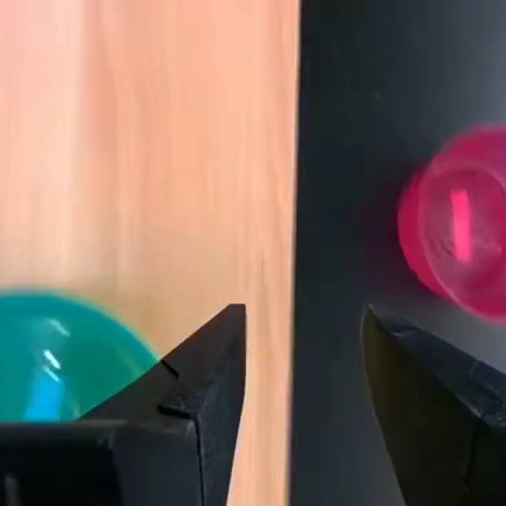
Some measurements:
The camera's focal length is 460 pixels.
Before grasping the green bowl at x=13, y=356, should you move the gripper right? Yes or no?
no
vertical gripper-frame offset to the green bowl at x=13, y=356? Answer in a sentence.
Offset is 5cm down.
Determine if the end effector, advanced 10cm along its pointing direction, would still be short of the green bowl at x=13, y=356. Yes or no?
no
